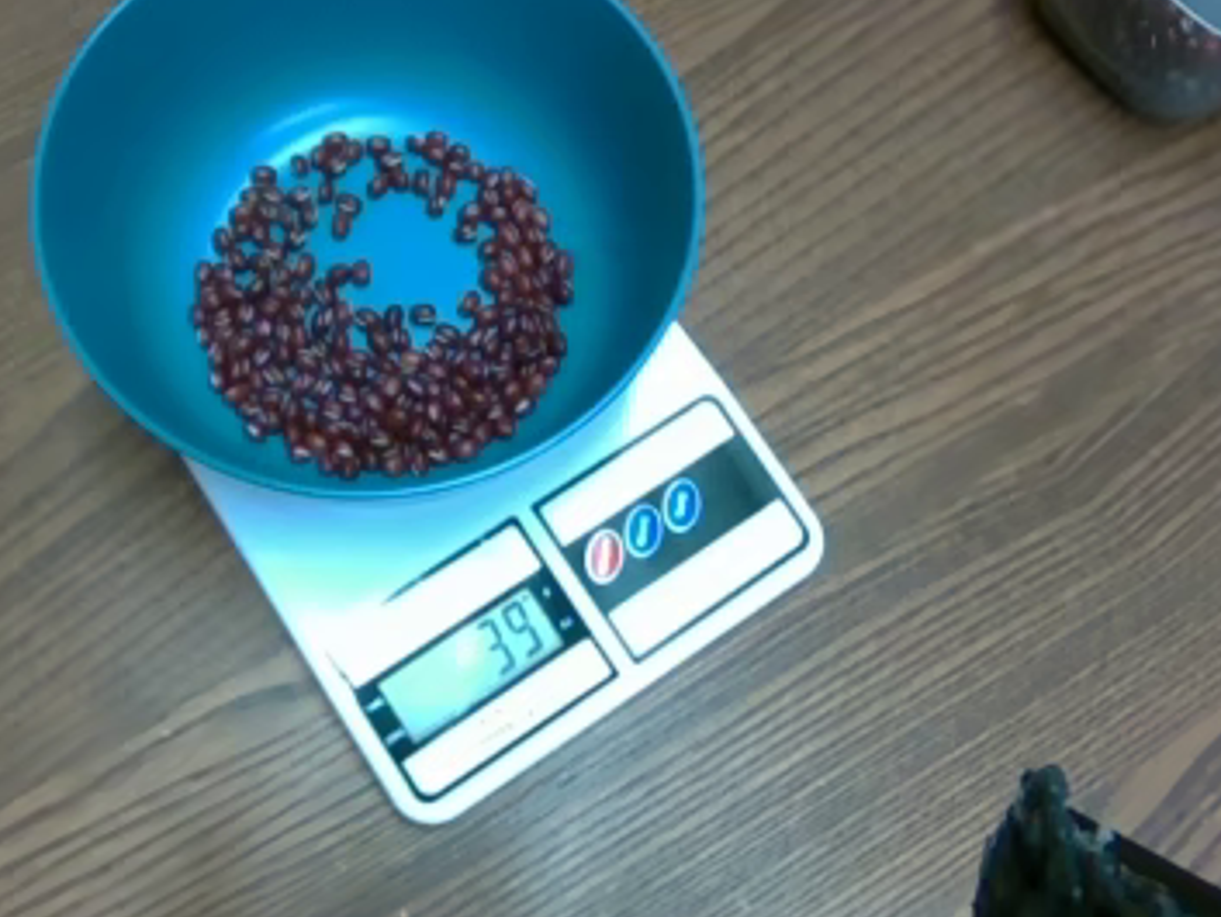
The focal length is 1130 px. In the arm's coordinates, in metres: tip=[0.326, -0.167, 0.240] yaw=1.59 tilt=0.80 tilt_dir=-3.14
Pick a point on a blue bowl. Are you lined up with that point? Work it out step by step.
Blue bowl: pixel (361, 19)
Where the gripper would land, going straight down: (443, 856)
Error right in the picture ≈ -0.027 m
Error up in the picture ≈ 0.232 m
Picture right, in the arm's axes = (cos(yaw), sin(yaw)) = (cos(1.59), sin(1.59)) = (-0.019, 1.000)
Picture up, in the arm's axes = (-sin(yaw), cos(yaw)) = (-1.000, -0.019)
Move = error right · picture right + error up · picture up = -0.027 · (-0.019, 1.000) + 0.232 · (-1.000, -0.019) = (-0.231, -0.031) m
New position = tip + move = (0.326, -0.167) + (-0.231, -0.031) = (0.095, -0.198) m
Length of the move = √((-0.231)² + (-0.031)²) = 0.233 m
Lined up (within 0.02 m)? 0.233 ≥ 0.02, so no
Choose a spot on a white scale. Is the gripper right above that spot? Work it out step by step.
White scale: pixel (492, 603)
Where the gripper would land, going straight down: (443, 856)
Error right in the picture ≈ 0.013 m
Error up in the picture ≈ 0.070 m
Picture right, in the arm's axes = (cos(yaw), sin(yaw)) = (cos(1.59), sin(1.59)) = (-0.019, 1.000)
Picture up, in the arm's axes = (-sin(yaw), cos(yaw)) = (-1.000, -0.019)
Move = error right · picture right + error up · picture up = 0.013 · (-0.019, 1.000) + 0.070 · (-1.000, -0.019) = (-0.070, 0.012) m
New position = tip + move = (0.326, -0.167) + (-0.070, 0.012) = (0.256, -0.155) m
Length of the move = √((-0.070)² + 0.012²) = 0.071 m
Lined up (within 0.02 m)? 0.071 ≥ 0.02, so no
